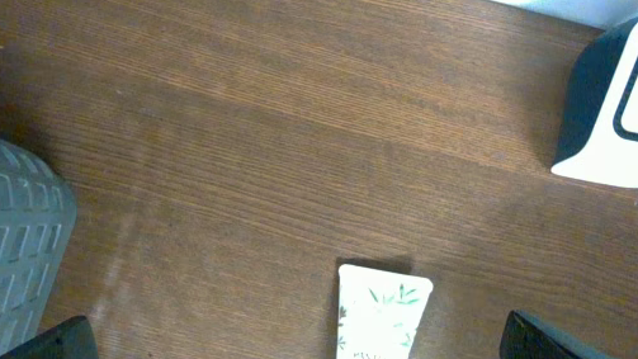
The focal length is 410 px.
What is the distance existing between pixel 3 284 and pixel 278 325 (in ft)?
0.66

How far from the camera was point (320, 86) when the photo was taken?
14.59 inches

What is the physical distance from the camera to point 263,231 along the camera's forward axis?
356mm

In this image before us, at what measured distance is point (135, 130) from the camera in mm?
357

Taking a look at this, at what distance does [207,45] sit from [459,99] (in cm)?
23.2

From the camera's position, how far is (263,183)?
0.36 meters

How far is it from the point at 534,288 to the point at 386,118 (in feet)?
0.66

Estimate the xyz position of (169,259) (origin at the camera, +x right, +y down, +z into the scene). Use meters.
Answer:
(-0.130, 0.069, 0.349)

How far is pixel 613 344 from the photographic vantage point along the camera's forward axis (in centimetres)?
36.8

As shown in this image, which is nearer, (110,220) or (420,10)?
(110,220)

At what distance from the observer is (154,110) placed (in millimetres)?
359

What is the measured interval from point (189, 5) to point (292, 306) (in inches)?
11.12

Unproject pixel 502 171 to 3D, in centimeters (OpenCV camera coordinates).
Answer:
(16.4, -0.7, 37.5)

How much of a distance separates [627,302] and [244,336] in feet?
1.12

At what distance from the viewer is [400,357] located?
0.35 m

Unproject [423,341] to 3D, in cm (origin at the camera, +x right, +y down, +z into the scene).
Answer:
(9.0, 14.1, 35.7)

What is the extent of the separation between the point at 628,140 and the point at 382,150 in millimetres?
184

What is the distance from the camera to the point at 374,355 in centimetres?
35.1

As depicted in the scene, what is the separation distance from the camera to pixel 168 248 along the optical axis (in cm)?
35.0

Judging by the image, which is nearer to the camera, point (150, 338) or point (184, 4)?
point (150, 338)
